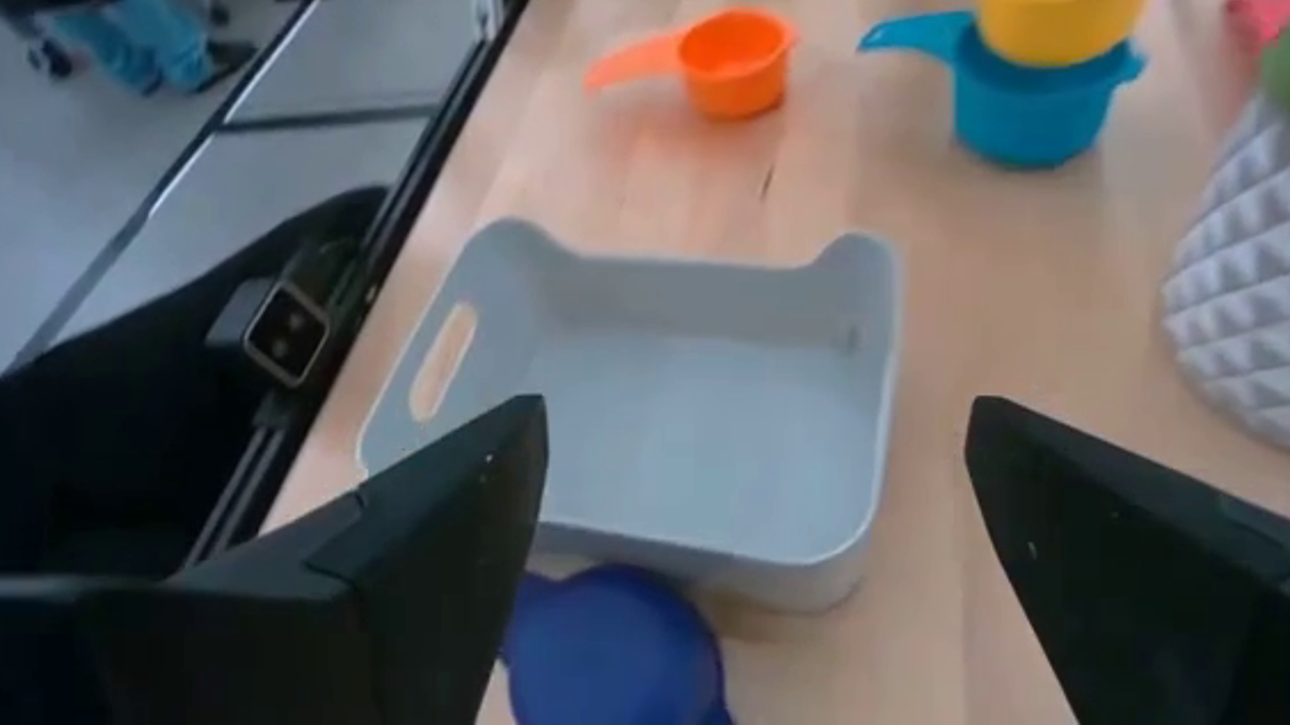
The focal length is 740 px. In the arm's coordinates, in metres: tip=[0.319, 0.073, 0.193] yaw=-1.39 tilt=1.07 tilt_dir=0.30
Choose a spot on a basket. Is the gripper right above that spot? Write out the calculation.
Basket: pixel (650, 410)
Going straight down, the gripper lands at: (853, 720)
Gap right in the picture ≈ -0.078 m
Gap up in the picture ≈ 0.135 m
Picture right, in the arm's axes = (cos(yaw), sin(yaw)) = (cos(-1.39), sin(-1.39)) = (0.180, -0.984)
Picture up, in the arm's axes = (-sin(yaw), cos(yaw)) = (0.984, 0.180)
Move = gap right · picture right + gap up · picture up = -0.078 · (0.180, -0.984) + 0.135 · (0.984, 0.180) = (0.119, 0.101) m
Target = tip + move = (0.319, 0.073) + (0.119, 0.101) = (0.438, 0.174) m
Distance to move = √(0.119² + 0.101²) = 0.156 m
Lined up (within 0.02 m)? 0.156 ≥ 0.02, so no
